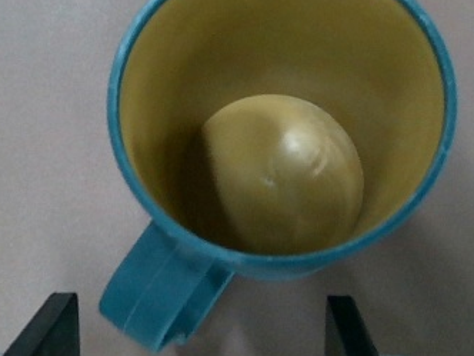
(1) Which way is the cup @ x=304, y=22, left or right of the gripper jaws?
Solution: Relative to the gripper, the cup @ x=304, y=22 is on the right.
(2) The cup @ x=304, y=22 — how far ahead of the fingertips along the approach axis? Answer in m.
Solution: Depth-wise, along the approach, the cup @ x=304, y=22 lies in front of the fingers by 0.017 m.
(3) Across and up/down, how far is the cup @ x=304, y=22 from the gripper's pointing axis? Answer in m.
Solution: In the end effector's frame, pointing the fingers straight at the cup @ x=304, y=22 calls for a shift of 0.031 m to the right and 0.087 m up.
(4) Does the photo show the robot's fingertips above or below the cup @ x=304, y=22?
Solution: In the photo, the robot's fingertips are below the cup @ x=304, y=22.
